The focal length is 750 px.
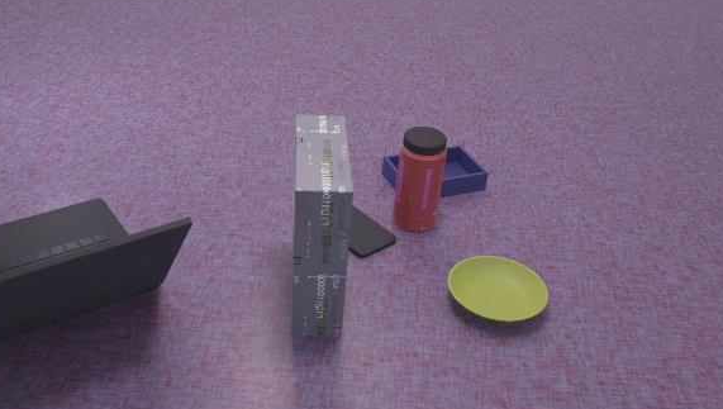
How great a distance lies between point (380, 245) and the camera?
1.034 m

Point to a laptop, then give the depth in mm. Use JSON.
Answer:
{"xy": [3, 295], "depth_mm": 712}

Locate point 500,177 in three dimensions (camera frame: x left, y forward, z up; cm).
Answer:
(-22.4, 122.0, 4.3)

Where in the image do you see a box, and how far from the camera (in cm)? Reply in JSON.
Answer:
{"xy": [320, 224], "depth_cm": 79.9}

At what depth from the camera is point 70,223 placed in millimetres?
1015

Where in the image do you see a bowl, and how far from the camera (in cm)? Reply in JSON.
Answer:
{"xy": [498, 289], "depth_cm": 98.0}

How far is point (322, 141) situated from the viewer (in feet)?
2.827

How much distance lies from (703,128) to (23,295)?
1208 millimetres

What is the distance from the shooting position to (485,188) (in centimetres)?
119.2

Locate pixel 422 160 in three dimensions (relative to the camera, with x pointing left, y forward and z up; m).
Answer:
(-0.081, 1.007, 0.059)

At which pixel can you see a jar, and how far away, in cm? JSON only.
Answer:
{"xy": [419, 179], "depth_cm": 102.3}

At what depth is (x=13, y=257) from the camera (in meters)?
0.947

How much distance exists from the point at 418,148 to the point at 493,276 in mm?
196

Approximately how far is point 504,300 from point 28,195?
689mm

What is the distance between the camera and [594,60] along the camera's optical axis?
1.659 meters

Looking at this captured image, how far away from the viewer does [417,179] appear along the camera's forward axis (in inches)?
40.31

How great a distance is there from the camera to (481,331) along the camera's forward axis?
3.013ft
